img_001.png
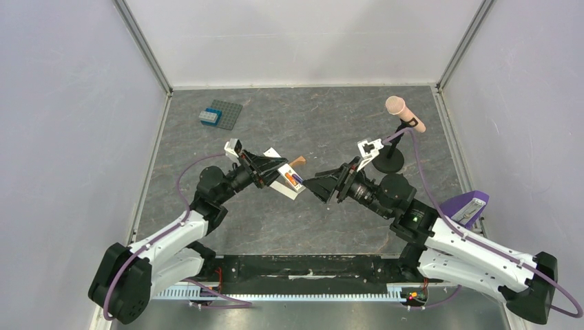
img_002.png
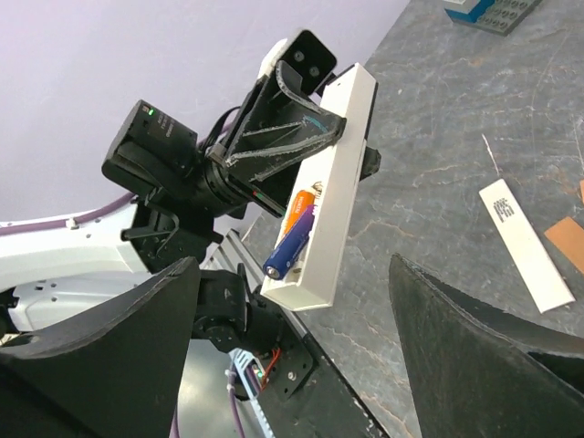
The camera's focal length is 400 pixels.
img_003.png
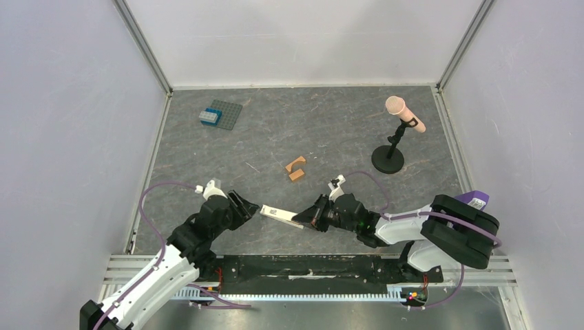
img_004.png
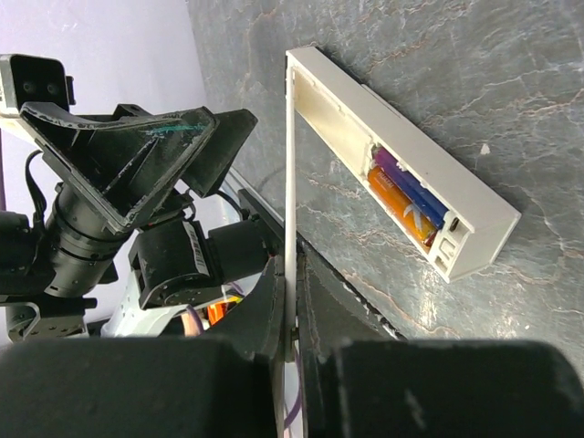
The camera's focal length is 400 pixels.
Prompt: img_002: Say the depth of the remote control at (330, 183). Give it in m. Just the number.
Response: 0.195

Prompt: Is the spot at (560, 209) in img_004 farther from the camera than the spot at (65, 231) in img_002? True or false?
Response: false

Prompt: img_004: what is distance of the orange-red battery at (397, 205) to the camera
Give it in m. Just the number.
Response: 0.159

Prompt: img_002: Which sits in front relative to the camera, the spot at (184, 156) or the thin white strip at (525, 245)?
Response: spot at (184, 156)

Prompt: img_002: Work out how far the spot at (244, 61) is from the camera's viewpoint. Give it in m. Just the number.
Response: 0.715

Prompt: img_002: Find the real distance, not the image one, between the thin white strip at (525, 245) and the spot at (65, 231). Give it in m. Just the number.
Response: 0.445

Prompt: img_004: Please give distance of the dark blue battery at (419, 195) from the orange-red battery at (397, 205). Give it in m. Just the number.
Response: 0.015

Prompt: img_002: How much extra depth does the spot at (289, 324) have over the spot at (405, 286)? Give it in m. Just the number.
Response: 0.433

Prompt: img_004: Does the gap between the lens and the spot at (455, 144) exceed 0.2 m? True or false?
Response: false

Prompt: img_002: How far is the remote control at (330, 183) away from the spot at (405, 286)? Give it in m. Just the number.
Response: 0.082

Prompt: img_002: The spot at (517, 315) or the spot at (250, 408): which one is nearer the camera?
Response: spot at (517, 315)

